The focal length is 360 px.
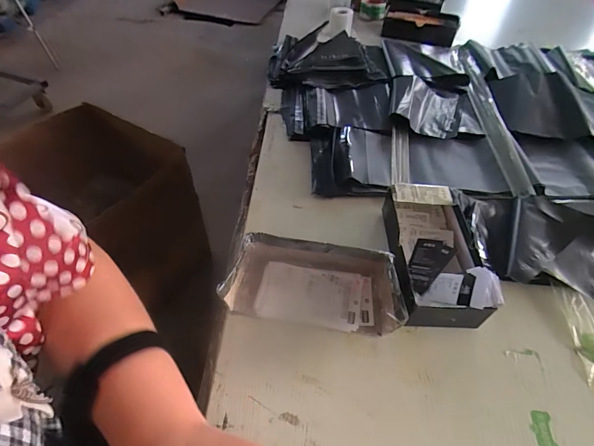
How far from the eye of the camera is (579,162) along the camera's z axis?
67.6 cm

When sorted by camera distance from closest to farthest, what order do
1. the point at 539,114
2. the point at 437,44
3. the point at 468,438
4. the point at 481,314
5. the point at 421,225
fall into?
1. the point at 468,438
2. the point at 481,314
3. the point at 421,225
4. the point at 539,114
5. the point at 437,44

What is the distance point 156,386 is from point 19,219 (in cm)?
15.2

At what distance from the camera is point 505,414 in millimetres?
419

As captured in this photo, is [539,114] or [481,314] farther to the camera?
[539,114]

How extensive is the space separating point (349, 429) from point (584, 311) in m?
0.37

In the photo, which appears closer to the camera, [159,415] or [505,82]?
[159,415]

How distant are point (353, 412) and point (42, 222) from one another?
0.37 metres

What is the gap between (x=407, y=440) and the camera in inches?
15.81

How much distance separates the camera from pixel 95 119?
1327 mm

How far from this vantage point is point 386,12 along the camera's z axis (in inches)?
41.66

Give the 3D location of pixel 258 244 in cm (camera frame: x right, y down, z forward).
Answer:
(-5.8, 3.2, 52.5)

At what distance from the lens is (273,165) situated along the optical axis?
69.8 centimetres

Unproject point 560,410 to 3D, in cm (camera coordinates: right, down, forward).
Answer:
(31.2, 22.1, 41.9)

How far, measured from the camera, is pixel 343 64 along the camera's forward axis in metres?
0.86

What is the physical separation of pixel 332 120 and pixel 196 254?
1.05 m

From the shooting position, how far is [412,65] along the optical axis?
0.87 metres

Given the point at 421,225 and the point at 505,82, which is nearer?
the point at 421,225

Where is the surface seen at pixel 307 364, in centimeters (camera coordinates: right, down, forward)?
(1.3, 17.9, 45.0)

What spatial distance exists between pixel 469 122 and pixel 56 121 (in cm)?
144.4

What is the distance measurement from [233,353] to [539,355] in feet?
1.31

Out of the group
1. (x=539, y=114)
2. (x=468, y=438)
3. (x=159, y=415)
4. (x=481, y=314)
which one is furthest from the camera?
(x=539, y=114)

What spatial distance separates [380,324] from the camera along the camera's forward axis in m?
0.48
